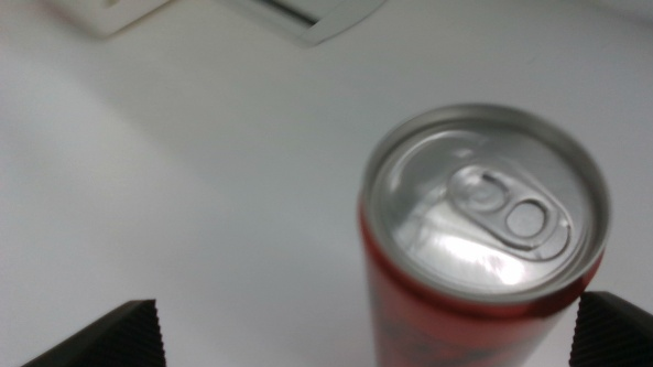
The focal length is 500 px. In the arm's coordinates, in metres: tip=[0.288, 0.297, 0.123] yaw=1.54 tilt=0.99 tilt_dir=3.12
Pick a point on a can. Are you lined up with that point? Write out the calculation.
Can: pixel (485, 243)
Where the gripper would land, going straight down: below the image
Error right in the image ≈ 0.033 m
Error up in the image ≈ 0.032 m
Image right, in the arm's axes = (cos(yaw), sin(yaw)) = (cos(1.54), sin(1.54)) = (0.031, 1.000)
Image up, in the arm's axes = (-sin(yaw), cos(yaw)) = (-1.000, 0.031)
Move = error right * image right + error up * image up = 0.033 * (0.031, 1.000) + 0.032 * (-1.000, 0.031) = (-0.031, 0.034) m
Target = tip + move = (0.288, 0.297) + (-0.031, 0.034) = (0.257, 0.331) m
Distance to move = sqrt((-0.031)^2 + 0.034^2) = 0.046 m
Lined up (within 0.02 m)? 0.046 >= 0.02, so no
